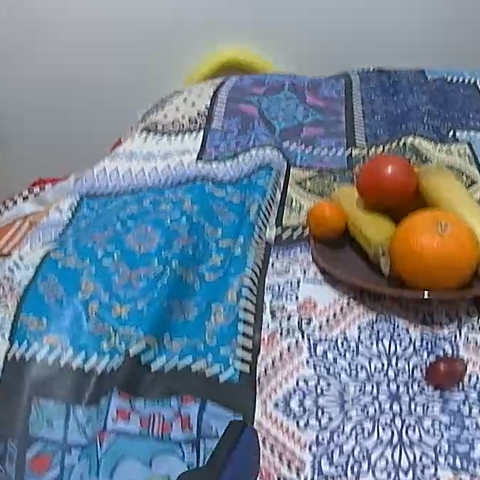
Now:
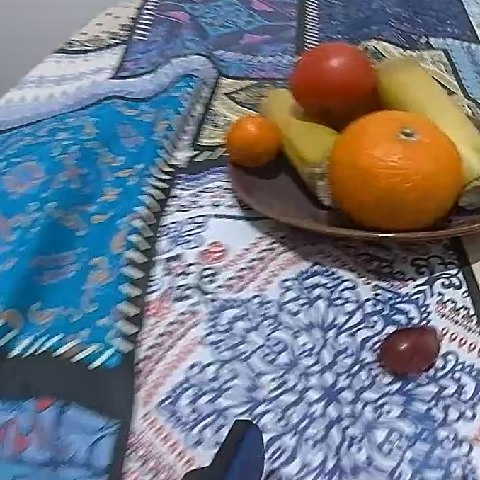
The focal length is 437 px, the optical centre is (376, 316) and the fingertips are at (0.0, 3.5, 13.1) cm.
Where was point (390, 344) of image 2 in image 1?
[433, 367]
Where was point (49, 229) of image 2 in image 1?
[175, 281]
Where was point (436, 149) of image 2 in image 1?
[462, 238]
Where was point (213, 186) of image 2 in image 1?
[299, 257]
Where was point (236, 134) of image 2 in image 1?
[314, 219]
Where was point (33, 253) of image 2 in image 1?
[165, 297]
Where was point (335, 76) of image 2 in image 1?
[389, 181]
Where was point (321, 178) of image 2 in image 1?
[383, 256]
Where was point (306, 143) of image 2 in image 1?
[370, 230]
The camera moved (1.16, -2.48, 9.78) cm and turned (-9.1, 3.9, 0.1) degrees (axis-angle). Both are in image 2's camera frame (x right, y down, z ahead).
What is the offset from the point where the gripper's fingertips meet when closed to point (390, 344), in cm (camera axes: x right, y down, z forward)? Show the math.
Same point in image 1: (433, 367)
Lens distortion: small
Corrected for the turn = (433, 367) rotated by (9.1, -3.9, -0.1) degrees = (403, 297)
Parallax in y = 297 - 344 = -47 px
Pixels from centre = 297 - 316 = -19 px
Depth = (focal length * move down - pixels from centre * move ahead) / parallax = (437 * (-2.48) - (-19) * 9.78) / (-47) = (-1083.76 - (-185.82)) / (-47) = -897.94 / (-47) = 19.1 cm
Right of the camera = (x - centre x) * depth / focal length = (390 - 376) * 19.1 / 437 = 0.6 cm
Down from the camera = (y - centre y) * depth / focal length = (344 - 316) * 19.1 / 437 = 1.2 cm
Offset = (right, down, depth) - fingertips = (0.6, 1.2, 19.1) - (0.0, 3.5, 13.1) = (0.6, -2.3, 6.0) cm
Between the fingers? no
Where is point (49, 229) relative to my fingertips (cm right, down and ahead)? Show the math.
Same point in image 1: (175, 281)
Lens distortion: too large to triangulate
Depth by eye: about 19.5 cm
Right of the camera: about -18.7 cm
Down from the camera: about -5.0 cm
Offset = (right, down, depth) - fingertips = (-18.7, -5.0, 19.5) - (0.0, 3.5, 13.1) = (-18.7, -8.5, 6.4) cm
Between the fingers? no
